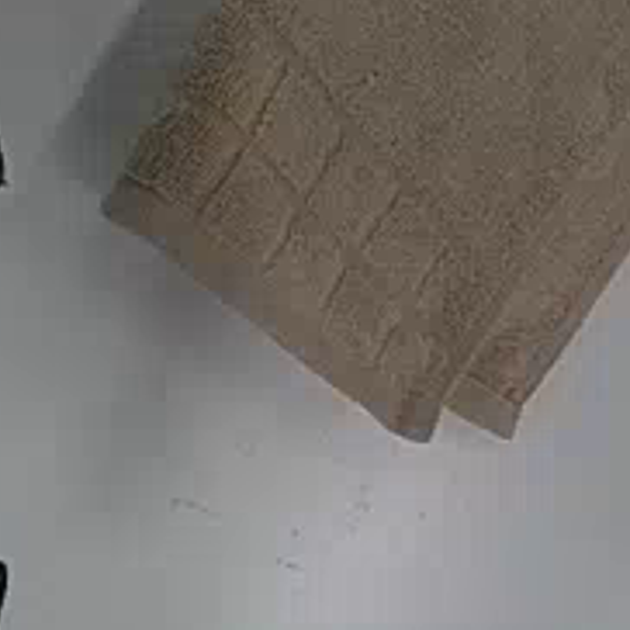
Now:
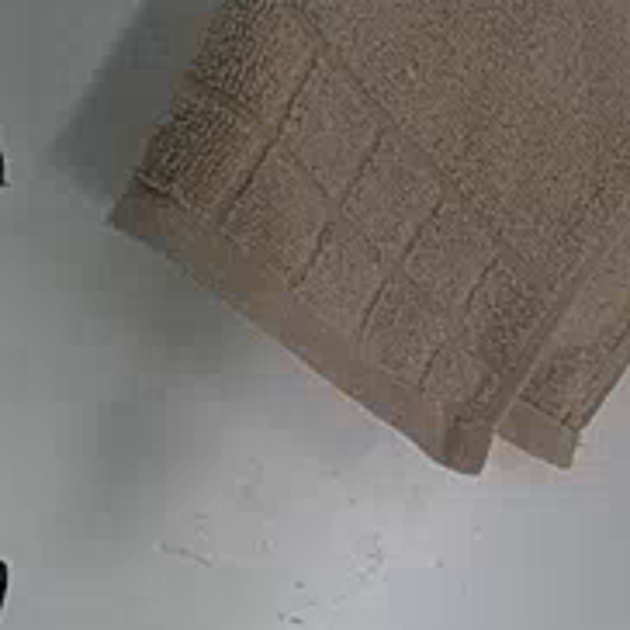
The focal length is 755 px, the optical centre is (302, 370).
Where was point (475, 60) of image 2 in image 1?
[430, 70]
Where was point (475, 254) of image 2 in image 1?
[428, 244]
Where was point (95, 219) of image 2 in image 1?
[90, 213]
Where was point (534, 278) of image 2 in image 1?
[481, 266]
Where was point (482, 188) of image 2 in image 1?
[435, 185]
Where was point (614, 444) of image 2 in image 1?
[553, 417]
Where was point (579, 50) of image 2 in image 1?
[523, 61]
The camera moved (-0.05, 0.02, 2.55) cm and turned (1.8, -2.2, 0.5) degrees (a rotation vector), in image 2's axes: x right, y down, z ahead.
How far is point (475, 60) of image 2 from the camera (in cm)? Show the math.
In image 1: (430, 70)
Lens distortion: small
With the camera's turn undone = (430, 70) rotated by (-1.8, 2.2, -0.5) degrees = (456, 94)
Disparity in y = 94 - 60 = 34 px
Pixels from centre = 94 - 370 = -276 px
Depth = (focal length · move down - pixels from centre · move ahead) / disparity = (755 · 0.02 - (-276) · 2.55) / 34 = (15.1 - (-703.8)) / 34 = 718.9 / 34 = 21.1 cm
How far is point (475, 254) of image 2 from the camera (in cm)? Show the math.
In image 1: (428, 244)
Lens distortion: small
With the camera's turn undone = (428, 244) rotated by (-1.8, 2.2, -0.5) degrees = (456, 266)
Disparity in x = 456 - 475 = -19 px
Pixels from centre = 456 - 302 = 154 px
Depth = (focal length · move right - pixels from centre · move ahead) / disparity = (755 · (-0.05) - 154 · 2.55) / (-19) = (-37.75 - 392.7) / (-19) = -430.45 / (-19) = 22.7 cm
